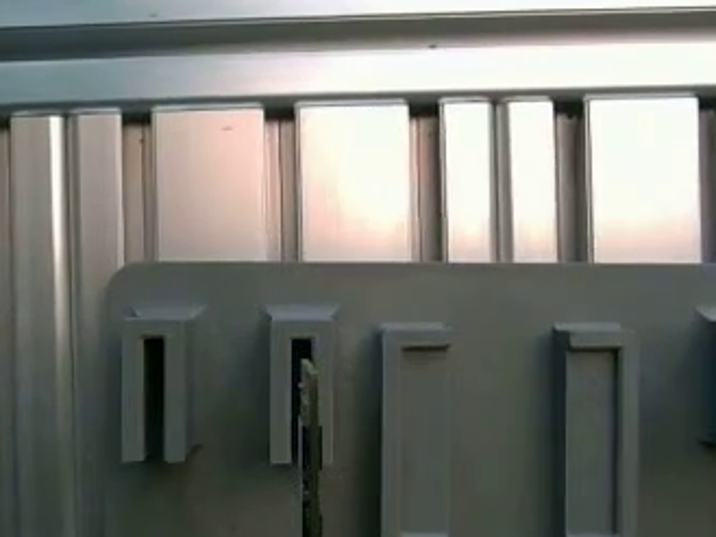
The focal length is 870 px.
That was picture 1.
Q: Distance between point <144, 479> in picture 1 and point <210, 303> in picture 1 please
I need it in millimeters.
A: 51
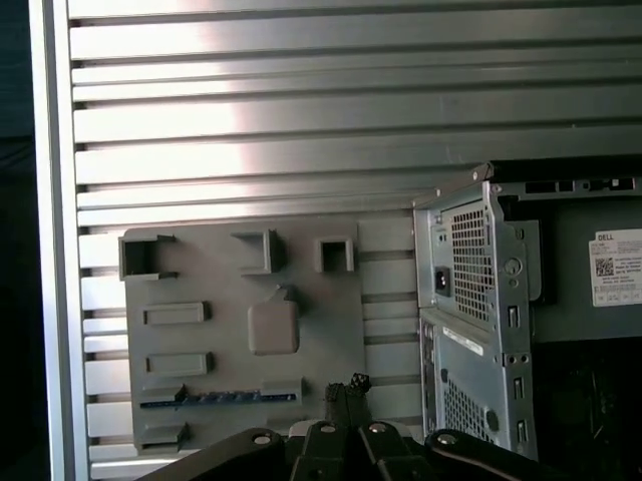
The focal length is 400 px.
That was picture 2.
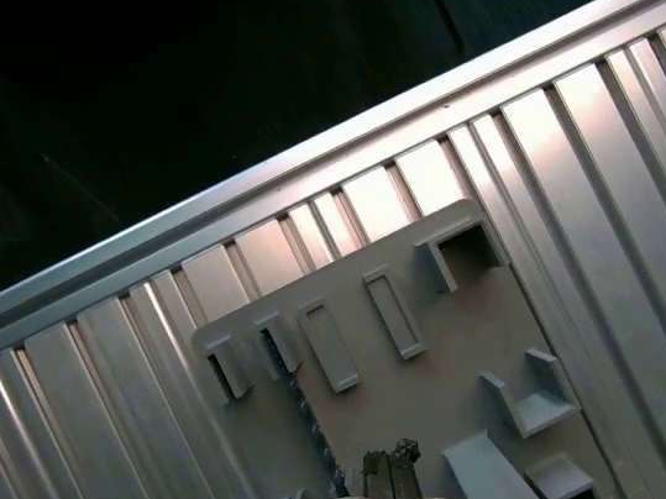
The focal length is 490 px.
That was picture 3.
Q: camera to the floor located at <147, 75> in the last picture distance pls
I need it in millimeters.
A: 1176
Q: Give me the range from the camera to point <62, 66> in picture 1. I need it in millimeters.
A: 232
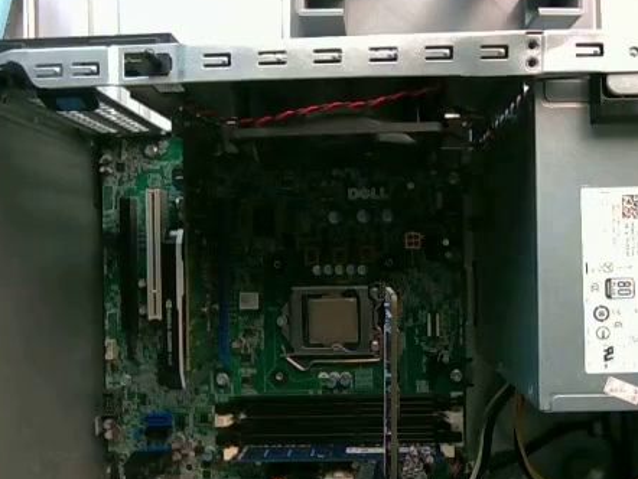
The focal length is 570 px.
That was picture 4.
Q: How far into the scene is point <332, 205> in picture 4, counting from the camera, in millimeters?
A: 384
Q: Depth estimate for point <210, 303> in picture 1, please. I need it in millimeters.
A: 229
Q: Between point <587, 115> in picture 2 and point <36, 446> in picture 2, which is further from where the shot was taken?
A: point <36, 446> in picture 2
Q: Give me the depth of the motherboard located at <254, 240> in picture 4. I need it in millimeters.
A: 388
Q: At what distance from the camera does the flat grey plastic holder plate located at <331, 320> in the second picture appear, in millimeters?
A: 372
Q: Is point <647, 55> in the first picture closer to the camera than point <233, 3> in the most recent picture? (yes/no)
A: Yes.
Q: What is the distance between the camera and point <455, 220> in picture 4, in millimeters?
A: 377
